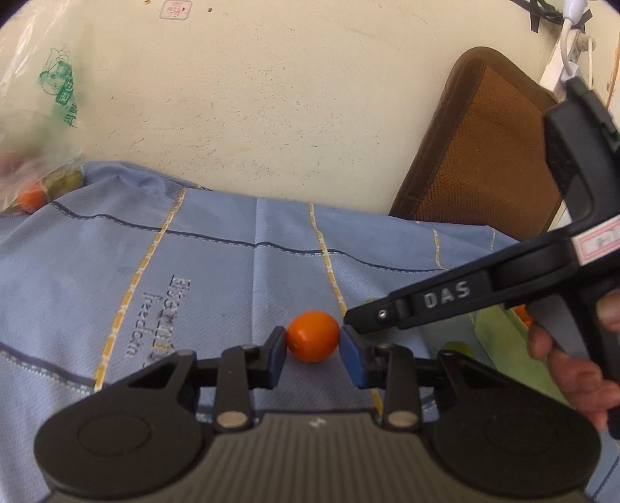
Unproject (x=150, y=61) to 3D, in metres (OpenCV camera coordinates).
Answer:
(-0.179, -0.220, 0.212)

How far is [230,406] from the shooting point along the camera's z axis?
0.063 m

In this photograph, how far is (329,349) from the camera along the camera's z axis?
5.92 inches

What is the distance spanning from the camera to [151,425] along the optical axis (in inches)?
2.01

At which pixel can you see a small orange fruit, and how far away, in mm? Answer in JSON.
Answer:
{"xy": [313, 336], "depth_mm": 147}

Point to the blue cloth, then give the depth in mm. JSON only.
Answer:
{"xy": [217, 279], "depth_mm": 205}

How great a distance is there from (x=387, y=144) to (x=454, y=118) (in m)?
0.094

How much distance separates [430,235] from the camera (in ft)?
1.132

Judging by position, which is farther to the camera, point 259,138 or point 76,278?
point 259,138

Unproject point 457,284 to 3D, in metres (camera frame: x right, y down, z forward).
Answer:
(0.062, 0.008, 0.117)

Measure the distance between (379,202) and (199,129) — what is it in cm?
24.5

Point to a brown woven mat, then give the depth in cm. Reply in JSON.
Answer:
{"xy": [477, 155], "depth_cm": 32.7}

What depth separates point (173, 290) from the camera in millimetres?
181

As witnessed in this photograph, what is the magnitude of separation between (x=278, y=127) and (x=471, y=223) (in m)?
0.316

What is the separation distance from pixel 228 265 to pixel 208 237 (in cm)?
4.5

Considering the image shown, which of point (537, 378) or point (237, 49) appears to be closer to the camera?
point (537, 378)

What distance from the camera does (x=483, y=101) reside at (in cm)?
27.3

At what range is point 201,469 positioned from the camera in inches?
1.67

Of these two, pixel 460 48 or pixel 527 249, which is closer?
pixel 527 249

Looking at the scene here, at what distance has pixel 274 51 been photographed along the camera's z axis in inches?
9.40
